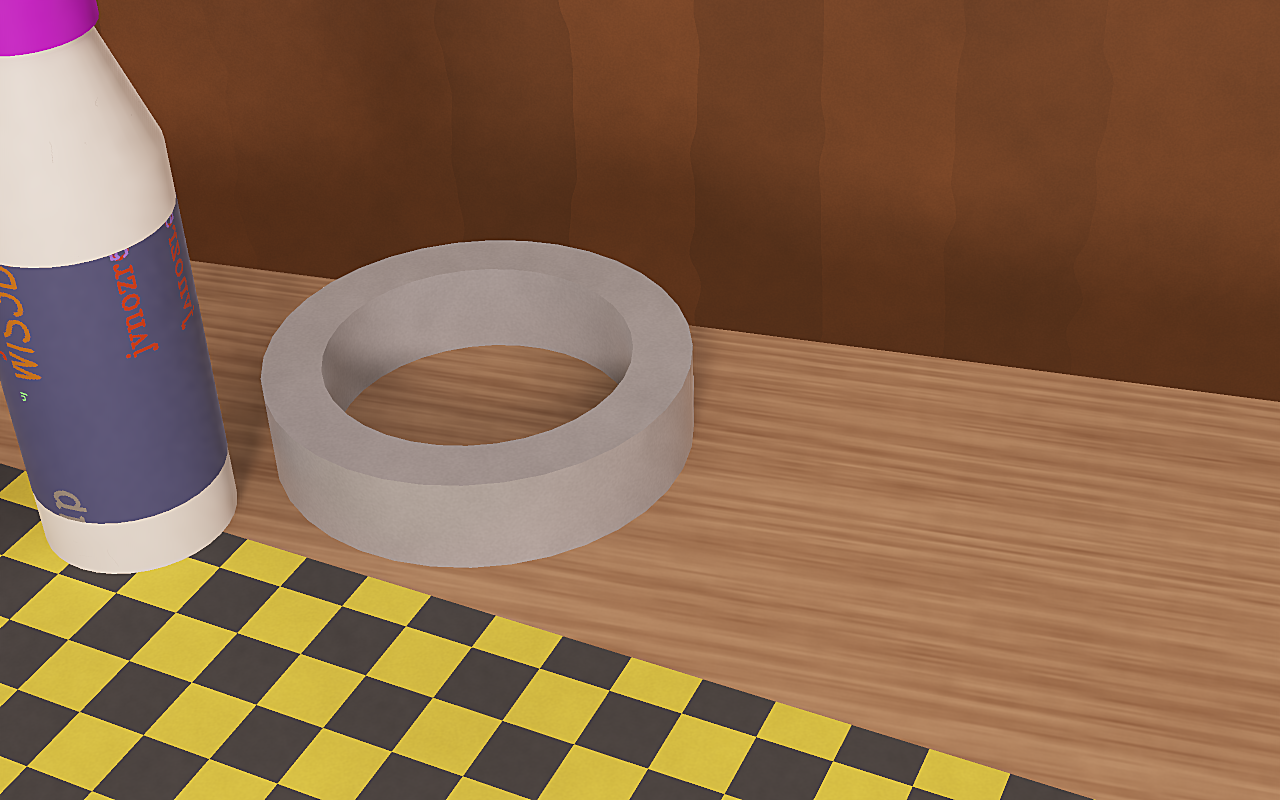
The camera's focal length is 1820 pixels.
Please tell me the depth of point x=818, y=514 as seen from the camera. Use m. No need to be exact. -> Approximately 0.43 m.
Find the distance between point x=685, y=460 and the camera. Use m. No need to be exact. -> Approximately 0.45 m.
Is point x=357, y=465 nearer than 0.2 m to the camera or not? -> No.
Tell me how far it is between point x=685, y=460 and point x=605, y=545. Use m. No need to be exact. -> Approximately 0.04 m.
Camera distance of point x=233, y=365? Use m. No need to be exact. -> Approximately 0.49 m.
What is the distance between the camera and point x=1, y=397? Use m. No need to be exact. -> Approximately 0.48 m.
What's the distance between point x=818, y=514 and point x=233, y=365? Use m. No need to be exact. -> Approximately 0.17 m.
